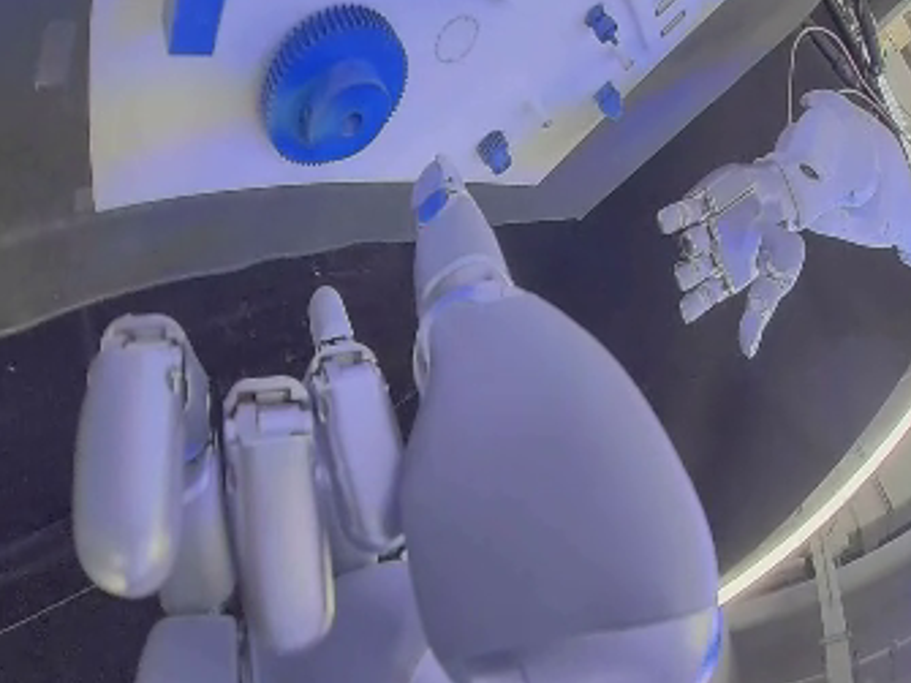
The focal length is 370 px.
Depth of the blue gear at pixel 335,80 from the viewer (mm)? 113 mm
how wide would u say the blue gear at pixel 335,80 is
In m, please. 0.056 m
